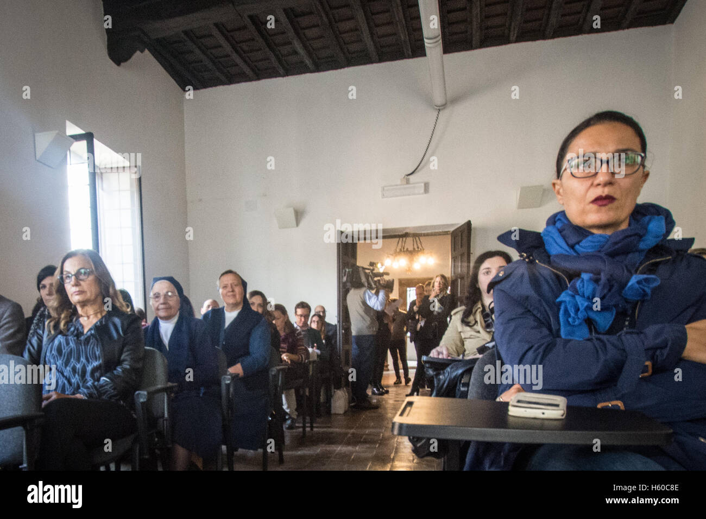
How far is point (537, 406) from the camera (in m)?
0.795
